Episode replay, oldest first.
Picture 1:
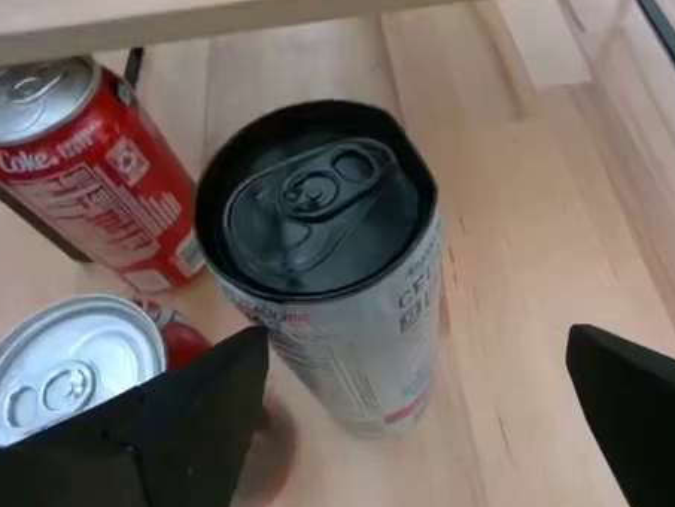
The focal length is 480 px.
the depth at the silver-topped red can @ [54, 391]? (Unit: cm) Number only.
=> 12.8
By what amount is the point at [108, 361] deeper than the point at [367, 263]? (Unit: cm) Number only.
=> 3.1
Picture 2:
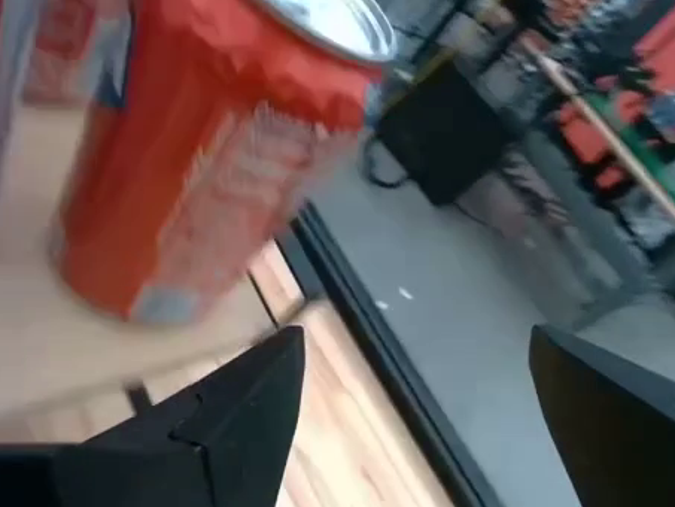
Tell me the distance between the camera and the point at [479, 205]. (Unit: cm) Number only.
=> 279.9
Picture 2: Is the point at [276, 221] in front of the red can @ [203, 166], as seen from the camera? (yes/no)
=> No
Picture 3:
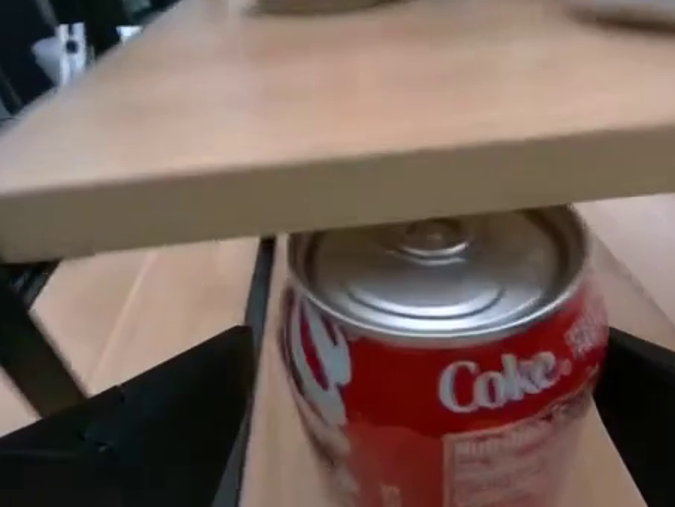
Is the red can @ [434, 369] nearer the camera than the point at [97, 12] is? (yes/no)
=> Yes
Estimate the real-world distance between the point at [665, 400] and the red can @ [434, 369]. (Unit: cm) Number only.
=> 4.0
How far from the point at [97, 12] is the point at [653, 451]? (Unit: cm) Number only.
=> 46.7
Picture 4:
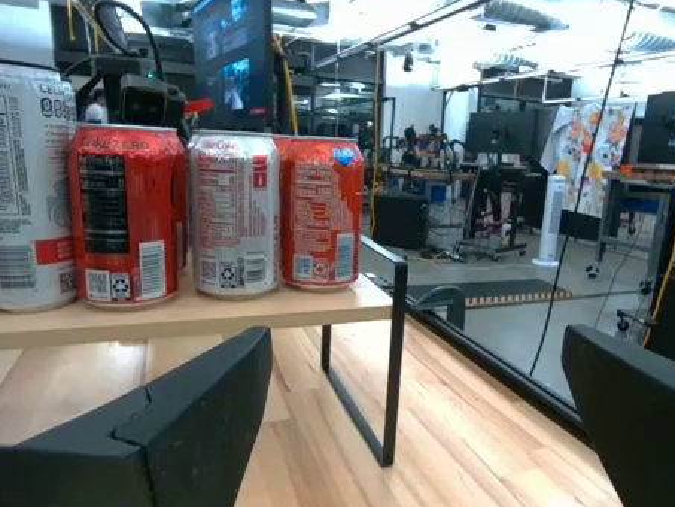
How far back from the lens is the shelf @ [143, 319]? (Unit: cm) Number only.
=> 32.7
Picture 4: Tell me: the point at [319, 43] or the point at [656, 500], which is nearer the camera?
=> point at [656, 500]
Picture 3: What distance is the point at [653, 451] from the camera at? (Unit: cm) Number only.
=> 7.8
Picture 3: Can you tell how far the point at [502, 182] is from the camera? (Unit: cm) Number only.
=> 6.8
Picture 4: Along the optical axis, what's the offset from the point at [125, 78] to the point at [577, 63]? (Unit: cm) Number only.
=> 423.5
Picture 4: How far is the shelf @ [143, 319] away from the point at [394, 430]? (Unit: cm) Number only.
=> 21.5
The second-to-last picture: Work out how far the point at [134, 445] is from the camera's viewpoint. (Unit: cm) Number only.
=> 6.5
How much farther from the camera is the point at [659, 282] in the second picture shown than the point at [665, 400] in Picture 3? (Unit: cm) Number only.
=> 225.6
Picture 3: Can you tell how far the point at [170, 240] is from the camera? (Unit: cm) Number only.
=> 7.3
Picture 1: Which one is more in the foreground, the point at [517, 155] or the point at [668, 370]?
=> point at [668, 370]
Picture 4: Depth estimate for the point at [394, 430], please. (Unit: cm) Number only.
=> 39.8
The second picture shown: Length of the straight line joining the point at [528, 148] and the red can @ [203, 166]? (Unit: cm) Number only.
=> 274.6
